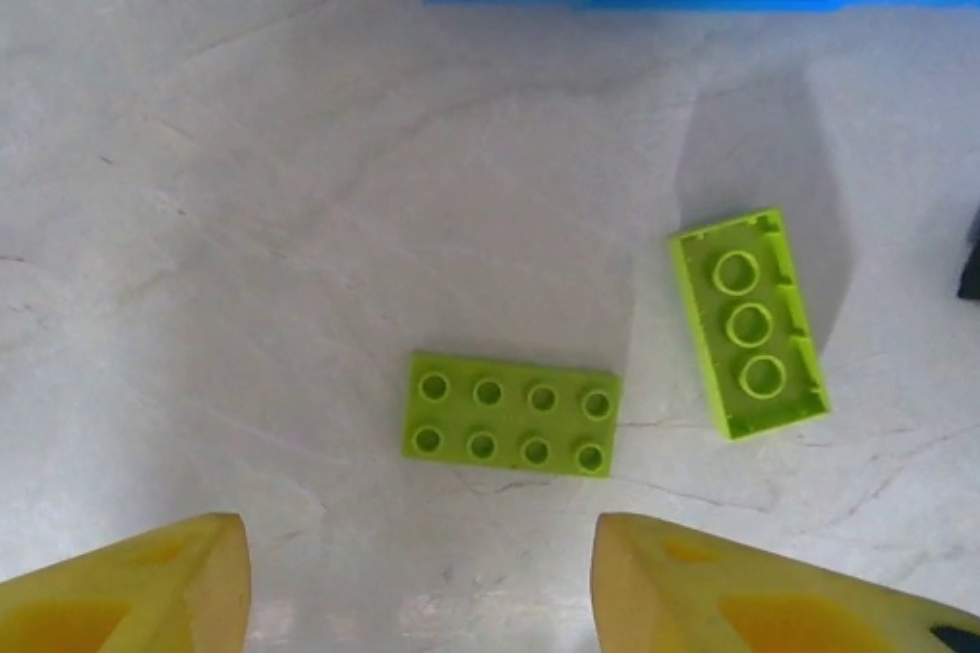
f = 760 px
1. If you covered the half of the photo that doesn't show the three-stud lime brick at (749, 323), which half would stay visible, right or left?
Right.
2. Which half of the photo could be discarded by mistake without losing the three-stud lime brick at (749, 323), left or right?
Left.
